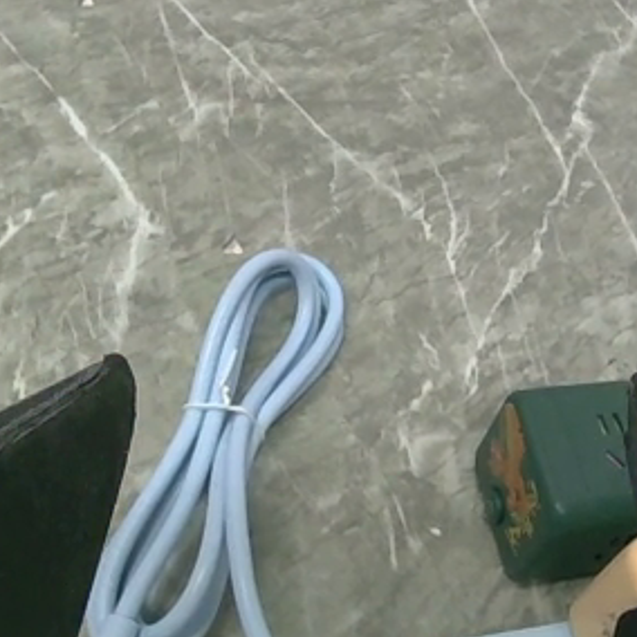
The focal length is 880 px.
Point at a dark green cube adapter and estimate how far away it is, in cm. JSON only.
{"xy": [552, 478], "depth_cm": 30.1}
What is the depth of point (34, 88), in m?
0.44
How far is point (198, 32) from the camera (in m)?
0.50
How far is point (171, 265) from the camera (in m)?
0.39
